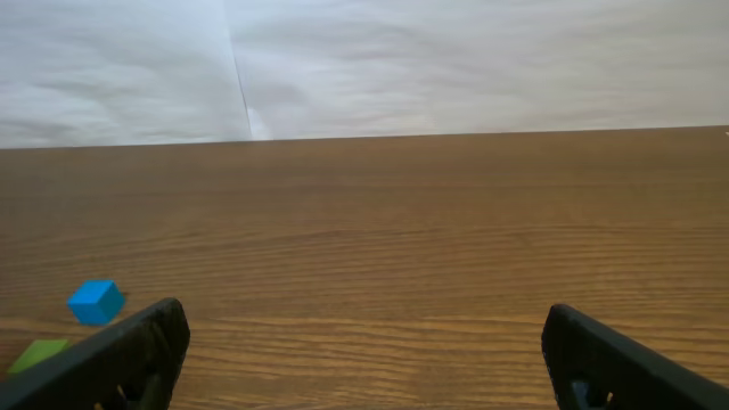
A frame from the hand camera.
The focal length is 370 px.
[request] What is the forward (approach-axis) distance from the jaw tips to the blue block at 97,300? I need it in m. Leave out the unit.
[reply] 0.160
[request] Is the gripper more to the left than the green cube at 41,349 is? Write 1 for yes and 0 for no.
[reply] 0
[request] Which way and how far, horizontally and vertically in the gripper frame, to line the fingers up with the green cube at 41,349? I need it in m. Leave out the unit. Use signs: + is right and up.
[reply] (-0.235, -0.142)
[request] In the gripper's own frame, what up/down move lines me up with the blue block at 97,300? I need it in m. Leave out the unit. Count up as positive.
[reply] -0.141
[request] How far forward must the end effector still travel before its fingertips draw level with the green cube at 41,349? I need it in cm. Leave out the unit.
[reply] 11.0
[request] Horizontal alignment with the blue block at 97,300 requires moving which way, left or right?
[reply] left
